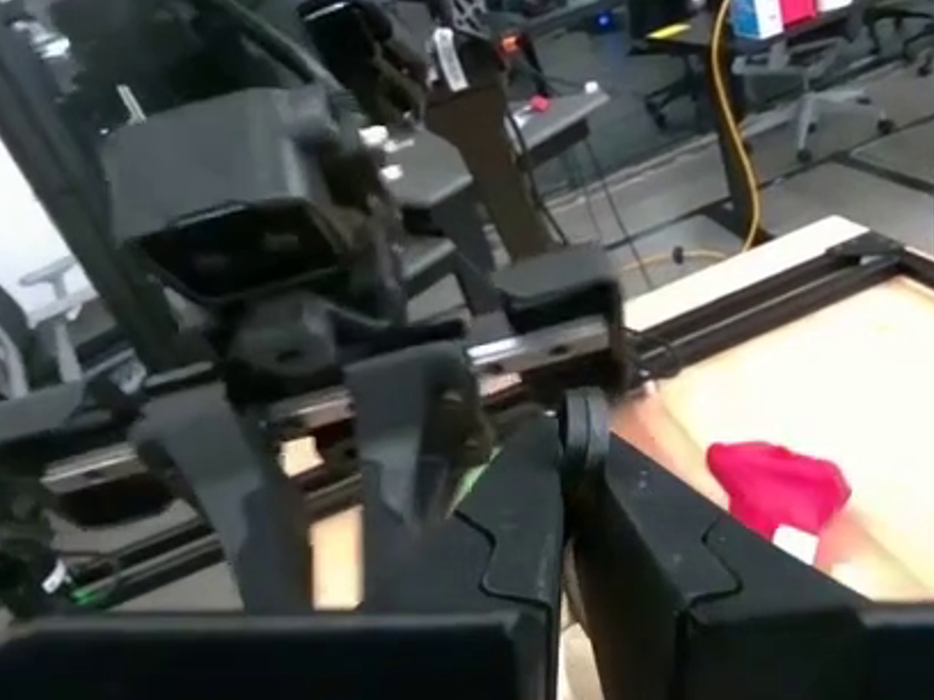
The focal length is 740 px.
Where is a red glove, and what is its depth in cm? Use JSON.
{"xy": [788, 488], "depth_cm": 52.7}
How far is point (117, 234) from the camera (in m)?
0.173
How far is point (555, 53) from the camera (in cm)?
397.1
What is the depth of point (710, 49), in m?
2.459
